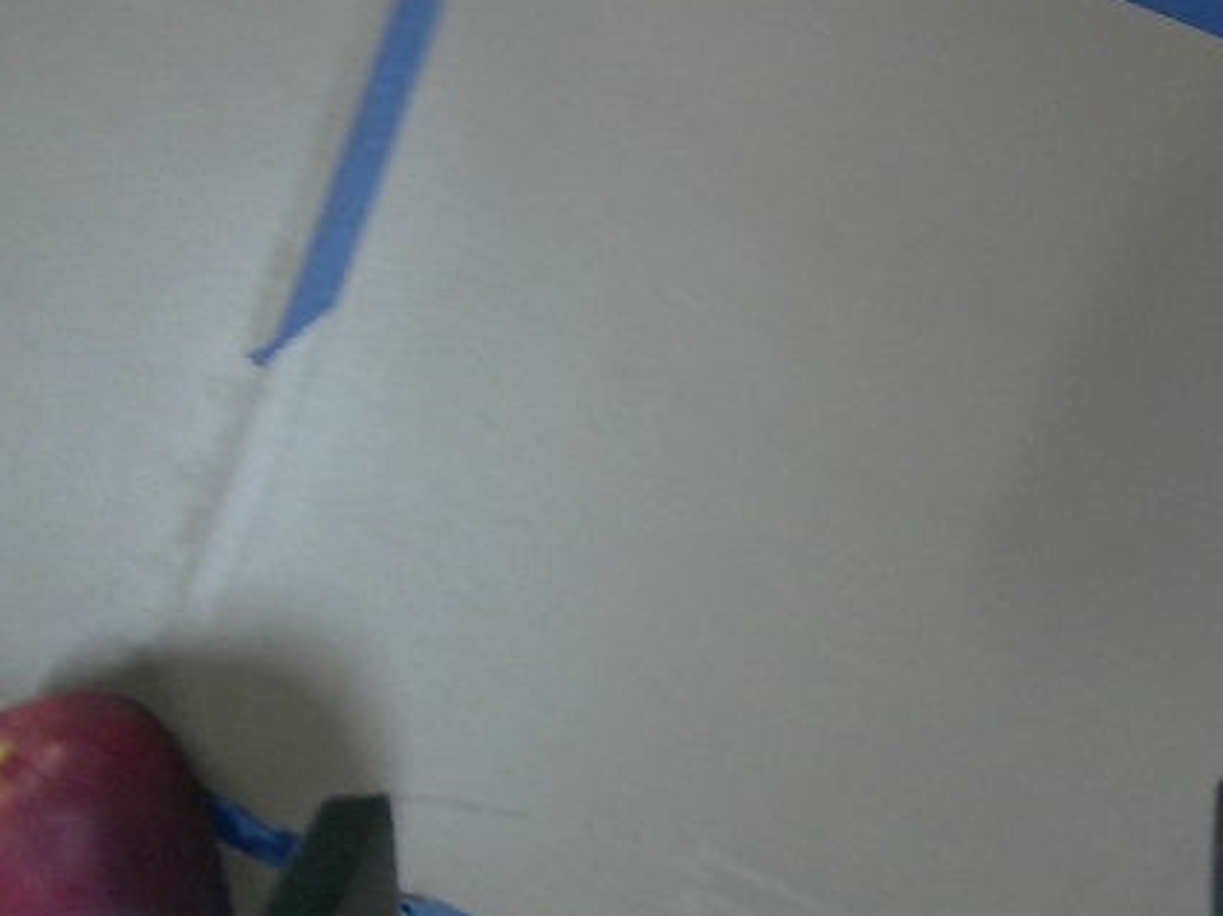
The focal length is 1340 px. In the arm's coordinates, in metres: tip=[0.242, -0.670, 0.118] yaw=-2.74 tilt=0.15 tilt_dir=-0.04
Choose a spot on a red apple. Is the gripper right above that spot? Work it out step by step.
Red apple: pixel (18, 862)
Going straight down, the gripper lands at: (836, 589)
Error right in the image ≈ -0.155 m
Error up in the image ≈ -0.044 m
Image right, in the arm's axes = (cos(yaw), sin(yaw)) = (cos(-2.74), sin(-2.74)) = (-0.920, -0.391)
Image up, in the arm's axes = (-sin(yaw), cos(yaw)) = (0.391, -0.920)
Move = error right * image right + error up * image up = -0.155 * (-0.920, -0.391) + (-0.044) * (0.391, -0.920) = (0.125, 0.101) m
Goal = tip + move = (0.242, -0.670) + (0.125, 0.101) = (0.367, -0.569) m
Distance to move = sqrt(0.125^2 + 0.101^2) = 0.161 m
Lined up (within 0.02 m)? 0.161 >= 0.02, so no
